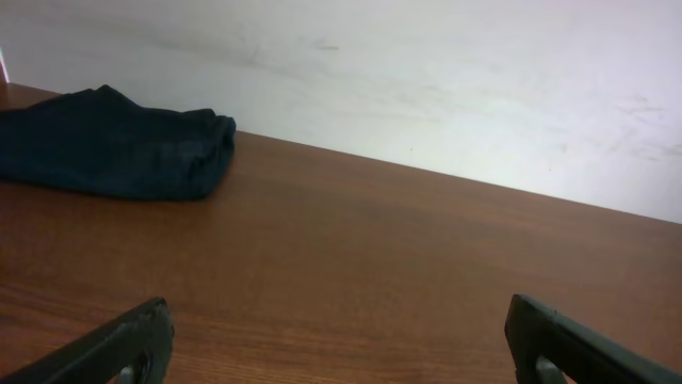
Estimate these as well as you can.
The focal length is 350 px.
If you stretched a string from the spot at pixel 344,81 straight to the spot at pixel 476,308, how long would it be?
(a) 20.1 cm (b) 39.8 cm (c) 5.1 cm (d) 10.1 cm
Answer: b
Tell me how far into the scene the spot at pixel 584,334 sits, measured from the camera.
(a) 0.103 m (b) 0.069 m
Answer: b
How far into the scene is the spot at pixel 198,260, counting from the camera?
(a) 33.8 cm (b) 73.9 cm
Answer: a
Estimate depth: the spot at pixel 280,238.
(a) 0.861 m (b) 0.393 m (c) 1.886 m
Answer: b
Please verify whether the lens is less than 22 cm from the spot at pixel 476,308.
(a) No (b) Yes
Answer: a
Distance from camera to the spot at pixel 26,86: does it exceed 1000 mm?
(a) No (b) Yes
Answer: a
